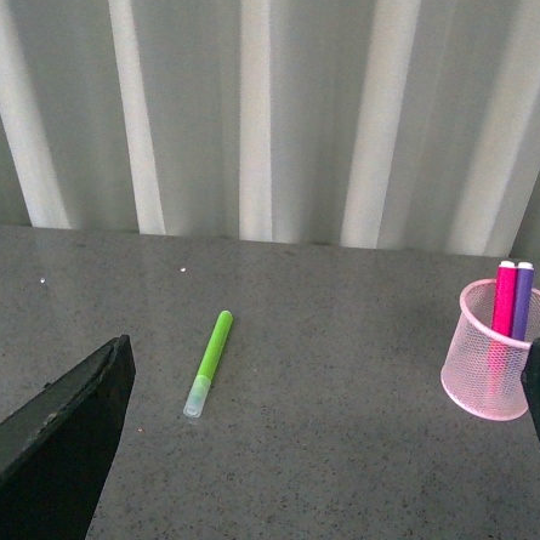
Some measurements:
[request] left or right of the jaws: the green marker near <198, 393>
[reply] From what I can see, left.
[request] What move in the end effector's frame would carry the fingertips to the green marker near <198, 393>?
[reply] It's 0.082 m to the left, 0.258 m down and 0.240 m forward in the gripper's frame.
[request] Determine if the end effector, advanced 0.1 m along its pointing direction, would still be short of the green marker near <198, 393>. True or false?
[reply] true
